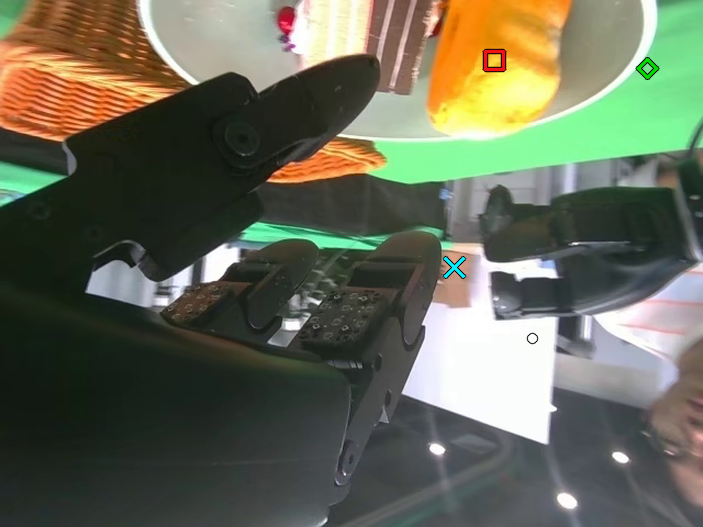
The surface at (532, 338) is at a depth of 226.7cm.
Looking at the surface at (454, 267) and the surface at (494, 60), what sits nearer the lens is the surface at (494, 60).
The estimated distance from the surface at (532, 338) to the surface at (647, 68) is 213.9cm.
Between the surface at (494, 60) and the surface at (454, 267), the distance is 226.1cm.
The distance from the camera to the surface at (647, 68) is 32.8cm.
